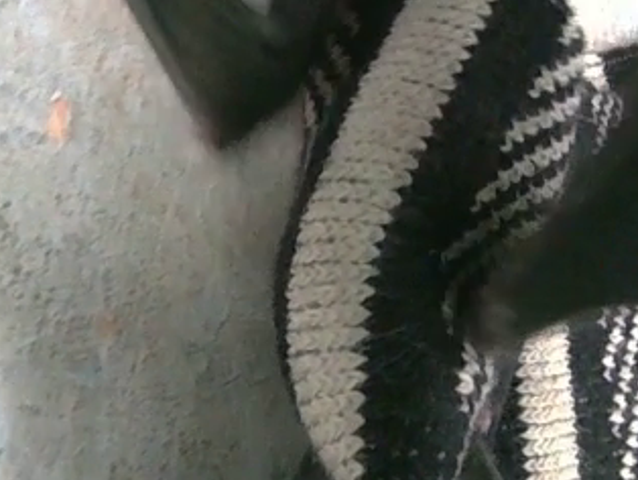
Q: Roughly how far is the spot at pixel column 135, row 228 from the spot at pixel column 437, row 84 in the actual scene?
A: About 1.6 inches.
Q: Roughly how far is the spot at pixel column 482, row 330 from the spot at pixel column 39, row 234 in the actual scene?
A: About 2.0 inches.
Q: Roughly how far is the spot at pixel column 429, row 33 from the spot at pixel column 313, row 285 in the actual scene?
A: About 1.2 inches.
